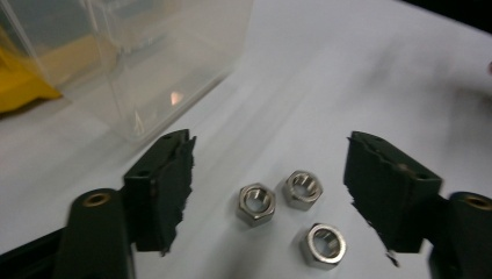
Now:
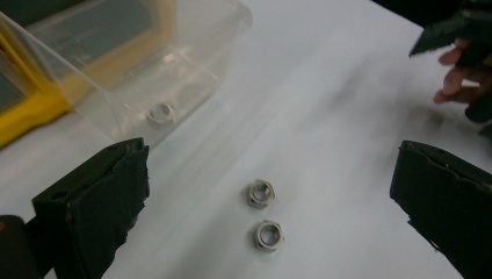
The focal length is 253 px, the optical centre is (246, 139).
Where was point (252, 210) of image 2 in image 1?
[294, 213]
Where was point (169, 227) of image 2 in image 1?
[183, 239]
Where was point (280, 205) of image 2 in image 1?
[329, 203]
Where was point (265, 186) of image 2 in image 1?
[309, 178]
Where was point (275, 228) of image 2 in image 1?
[331, 233]
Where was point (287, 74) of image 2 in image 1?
[309, 58]
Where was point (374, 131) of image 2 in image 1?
[422, 113]
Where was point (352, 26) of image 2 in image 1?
[368, 13]
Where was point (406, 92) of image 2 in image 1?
[445, 73]
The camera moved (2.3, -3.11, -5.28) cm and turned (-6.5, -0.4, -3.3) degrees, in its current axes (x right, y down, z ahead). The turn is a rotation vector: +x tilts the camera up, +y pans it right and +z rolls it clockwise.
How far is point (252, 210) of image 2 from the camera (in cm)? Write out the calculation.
Same point in image 1: (294, 213)
Lens distortion: small
With the camera's turn undone = (294, 213) rotated by (6.5, 0.4, 3.3) degrees = (291, 185)
Parallax in x = 291 - 252 = 39 px
Pixels from centre = 291 - 246 = 45 px
Depth = (focal length * move right - pixels from centre * move ahead) / parallax = (253 * 2.3 - 45 * (-5.28)) / 39 = (581.9 - (-237.6)) / 39 = 819.5 / 39 = 21.0 cm
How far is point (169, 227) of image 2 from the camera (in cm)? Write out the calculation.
Same point in image 1: (183, 239)
Lens distortion: small
With the camera's turn undone = (183, 239) rotated by (6.5, 0.4, 3.3) degrees = (182, 203)
Parallax in y = 203 - 227 = -24 px
Pixels from centre = 203 - 139 = 64 px
Depth = (focal length * move down - pixels from centre * move ahead) / parallax = (253 * (-3.11) - 64 * (-5.28)) / (-24) = (-786.83 - (-337.92)) / (-24) = -448.91 / (-24) = 18.7 cm
